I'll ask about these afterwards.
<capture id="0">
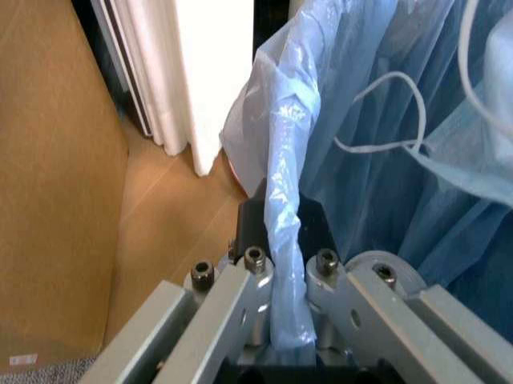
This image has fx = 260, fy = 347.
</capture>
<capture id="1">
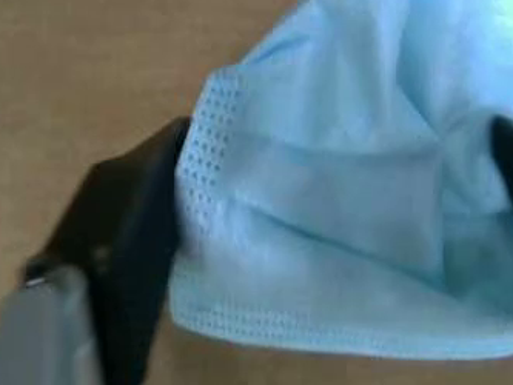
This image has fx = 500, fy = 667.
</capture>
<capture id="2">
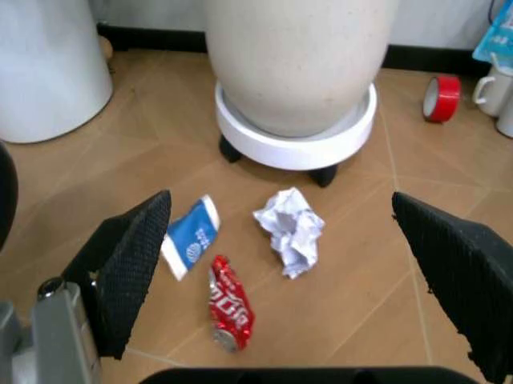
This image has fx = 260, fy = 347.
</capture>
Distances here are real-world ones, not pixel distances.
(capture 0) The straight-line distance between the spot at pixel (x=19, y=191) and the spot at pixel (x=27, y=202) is 0.6 inches.
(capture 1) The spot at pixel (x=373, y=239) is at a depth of 4.9 inches.
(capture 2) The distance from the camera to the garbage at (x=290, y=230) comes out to 16.9 inches.
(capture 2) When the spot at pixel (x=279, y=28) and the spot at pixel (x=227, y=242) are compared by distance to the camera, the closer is the spot at pixel (x=279, y=28).
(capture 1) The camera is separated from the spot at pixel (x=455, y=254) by 4.8 inches.
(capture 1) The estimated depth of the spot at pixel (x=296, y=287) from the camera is 4.9 inches.
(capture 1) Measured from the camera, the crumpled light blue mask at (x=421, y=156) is 4.8 inches away.
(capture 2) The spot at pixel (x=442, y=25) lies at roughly 29.7 inches from the camera.
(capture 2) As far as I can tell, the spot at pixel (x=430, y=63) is 31.4 inches from the camera.
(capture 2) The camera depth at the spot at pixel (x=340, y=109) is 18.0 inches.
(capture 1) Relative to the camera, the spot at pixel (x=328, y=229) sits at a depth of 4.9 inches.
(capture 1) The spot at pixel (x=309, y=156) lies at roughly 5.0 inches from the camera.
